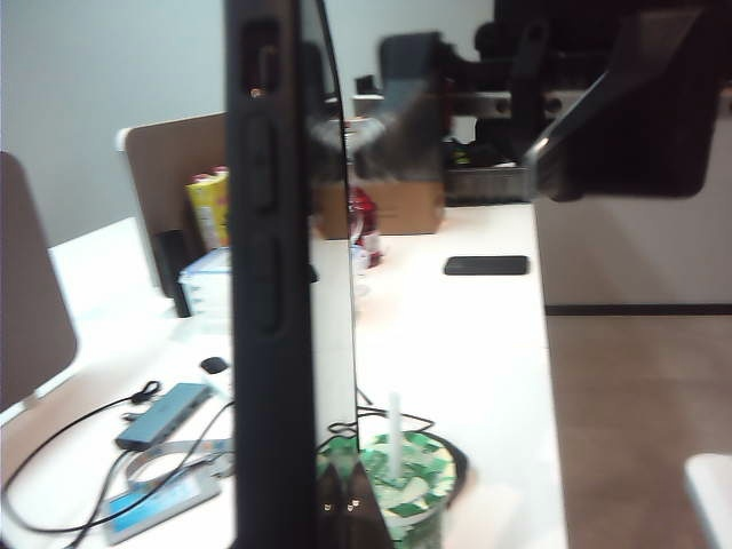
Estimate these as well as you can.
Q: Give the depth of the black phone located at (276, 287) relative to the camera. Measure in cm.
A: Roughly 5.9 centimetres from the viewpoint.
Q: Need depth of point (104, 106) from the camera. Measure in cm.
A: It's about 253.2 centimetres away.
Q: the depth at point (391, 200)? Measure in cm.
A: Roughly 130.5 centimetres.
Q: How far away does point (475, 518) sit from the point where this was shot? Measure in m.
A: Depth: 0.469 metres.
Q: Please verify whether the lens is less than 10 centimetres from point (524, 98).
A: no
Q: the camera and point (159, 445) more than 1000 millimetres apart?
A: no
